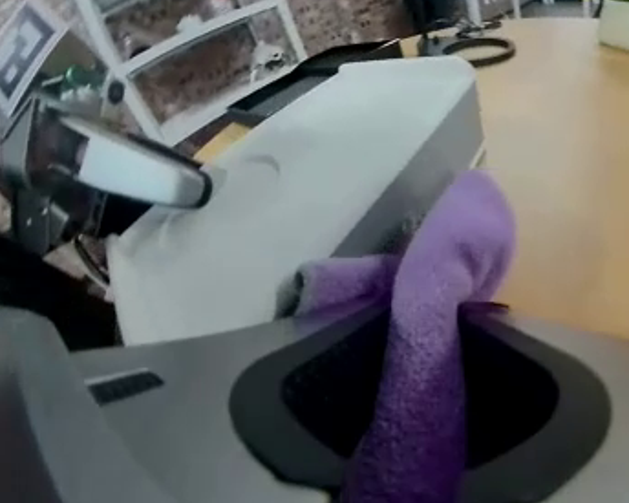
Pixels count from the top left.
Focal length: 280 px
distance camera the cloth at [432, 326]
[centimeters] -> The depth is 8.8 cm.
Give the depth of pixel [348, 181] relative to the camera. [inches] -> Depth: 5.1 in.
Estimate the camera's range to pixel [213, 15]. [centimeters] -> Roughly 140.1 cm.
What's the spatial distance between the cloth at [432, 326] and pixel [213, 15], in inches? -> I'd say 81.6 in.
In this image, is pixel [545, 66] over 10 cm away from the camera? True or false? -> true
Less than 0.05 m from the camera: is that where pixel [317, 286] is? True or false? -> false
